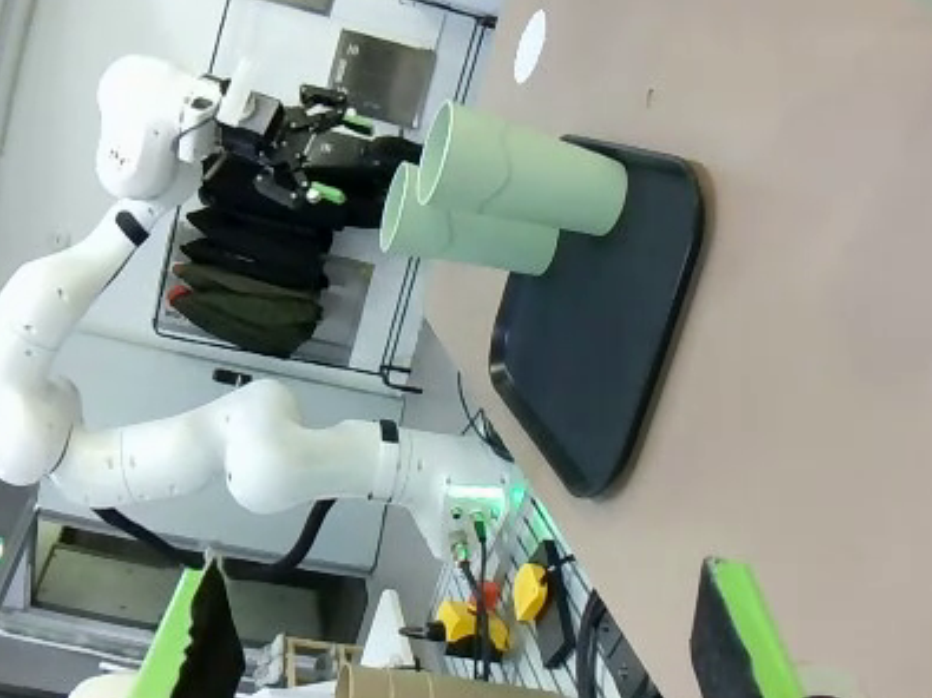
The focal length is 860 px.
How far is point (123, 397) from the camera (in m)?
4.424
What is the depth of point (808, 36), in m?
0.474
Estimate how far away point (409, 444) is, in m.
1.148
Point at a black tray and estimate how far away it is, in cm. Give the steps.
Location: (583, 336)
Endpoints: (543, 453), (645, 151)
Span in the image = sqrt((645 - 543)^2 + (453 - 151)^2) = 319 px
Real span ≈ 26.4 cm
Distance from the camera = focal length * real span / span in the image = 860 * 26.4 / 319 = 71.2 cm
